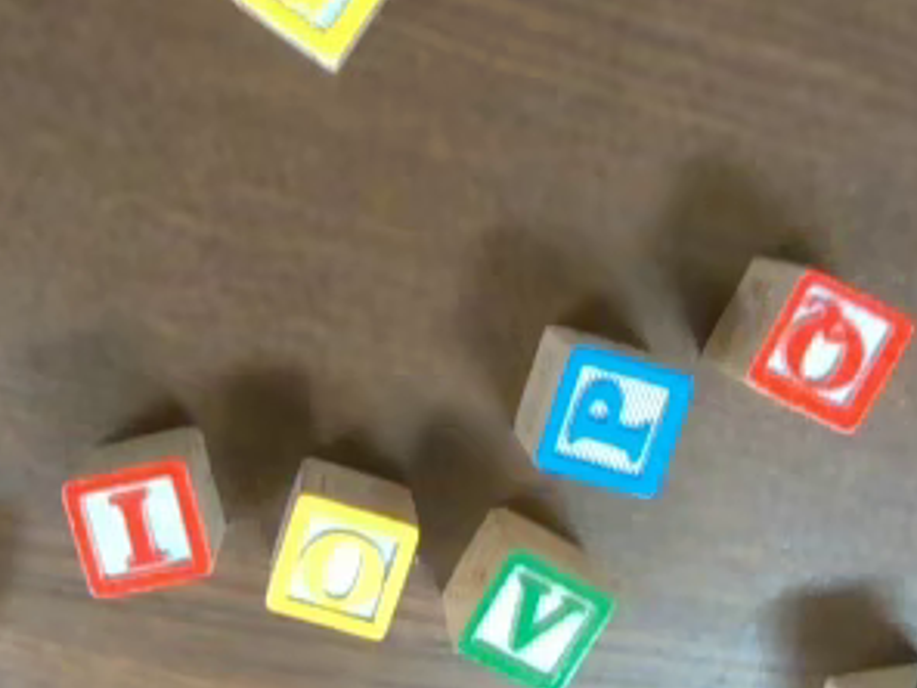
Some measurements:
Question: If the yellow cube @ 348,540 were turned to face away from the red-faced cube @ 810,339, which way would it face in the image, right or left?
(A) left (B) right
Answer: A

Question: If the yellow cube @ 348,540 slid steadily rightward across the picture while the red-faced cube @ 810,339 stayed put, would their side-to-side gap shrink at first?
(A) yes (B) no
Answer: A

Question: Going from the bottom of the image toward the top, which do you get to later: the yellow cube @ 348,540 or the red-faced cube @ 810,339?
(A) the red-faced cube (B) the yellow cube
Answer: A

